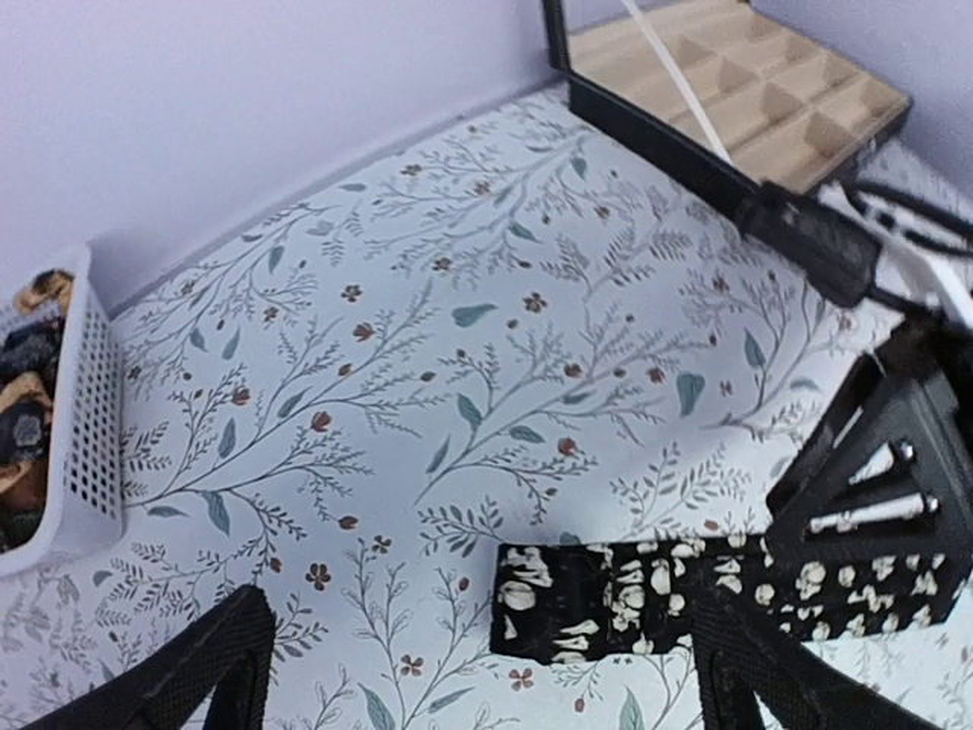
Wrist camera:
how far r the fingers from the white basket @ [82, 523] Answer: 31.2 cm, roughly.
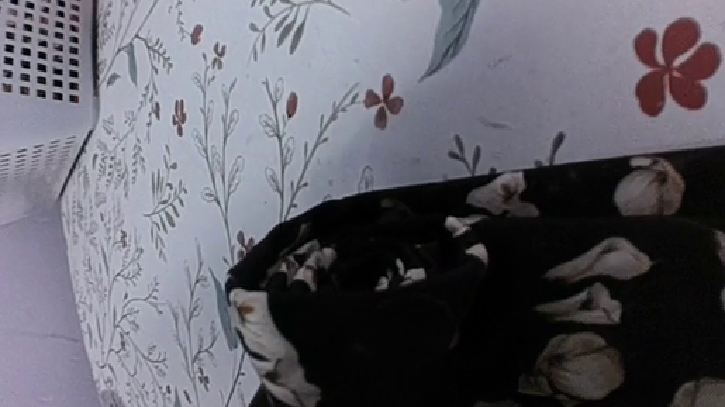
how far r the fingers from the white basket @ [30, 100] Answer: 30.9 cm, roughly.
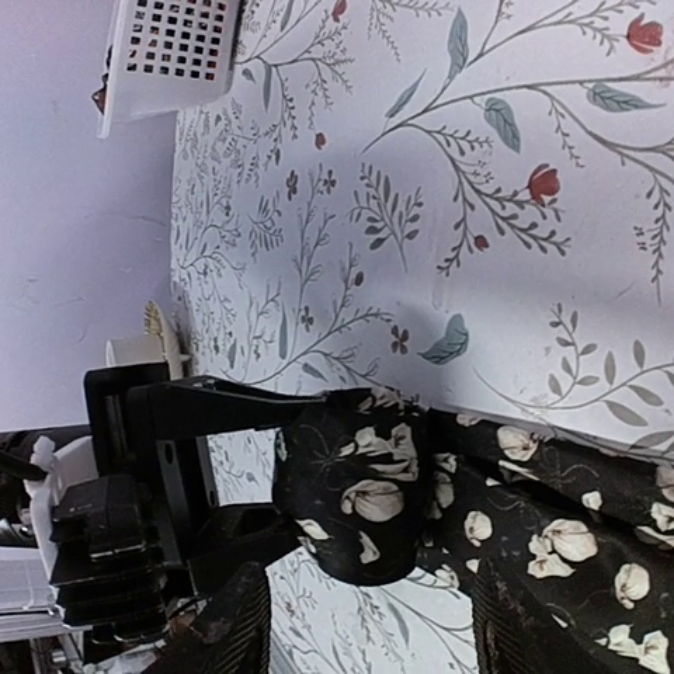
how far r the fingers from the white basket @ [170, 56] Answer: 37.6 cm, roughly.
